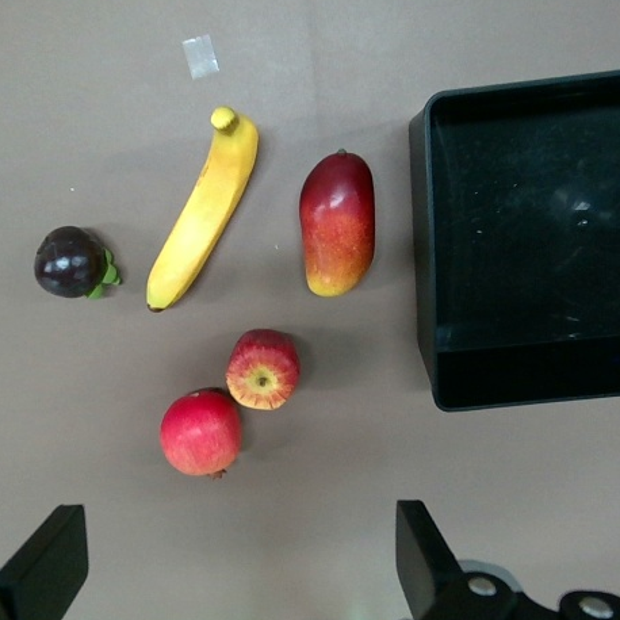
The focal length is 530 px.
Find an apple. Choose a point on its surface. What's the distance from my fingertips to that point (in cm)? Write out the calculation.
Where the fingertips would meet: at (244, 514), depth ≈ 16.4 cm
Apple: at (263, 371), depth ≈ 45.9 cm
Ahead = object depth - fingertip depth = 45.9 - 16.4 = 29.5 cm
Right of the fingertips ≈ -0.2 cm
Down from the fingertips ≈ -1.4 cm
Distance = √(ahead² + right² + down²) = √(29.5² + (-0.2)² + (-1.4)²) = 29.5 cm
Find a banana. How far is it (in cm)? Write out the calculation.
Position in the image: (224, 178)
Edge pixels: (167, 307), (243, 115)
Size in pixels = √((243 - 167)² + (307 - 115)²) = 206 px
True size ≈ 17.7 cm
Depth = focal length · true size / size in pixels = 530 · 17.7 / 206 = 45.5 cm
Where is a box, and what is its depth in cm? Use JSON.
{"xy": [561, 188], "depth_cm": 45.7}
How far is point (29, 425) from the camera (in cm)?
55.3
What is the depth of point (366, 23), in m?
0.43
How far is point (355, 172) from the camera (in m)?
0.42
